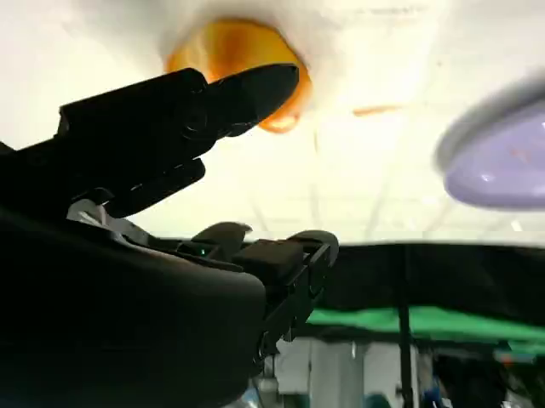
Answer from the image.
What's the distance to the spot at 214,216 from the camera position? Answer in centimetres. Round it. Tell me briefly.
The range from the camera to the spot at 214,216 is 56 centimetres.
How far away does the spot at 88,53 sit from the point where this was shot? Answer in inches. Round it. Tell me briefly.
The z-distance from the camera to the spot at 88,53 is 10 inches.
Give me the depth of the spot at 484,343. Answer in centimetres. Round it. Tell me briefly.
The depth of the spot at 484,343 is 108 centimetres.
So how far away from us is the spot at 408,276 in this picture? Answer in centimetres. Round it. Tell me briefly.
The z-distance from the camera to the spot at 408,276 is 79 centimetres.
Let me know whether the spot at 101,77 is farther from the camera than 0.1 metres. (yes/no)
yes
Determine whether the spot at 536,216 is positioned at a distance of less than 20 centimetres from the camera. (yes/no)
no
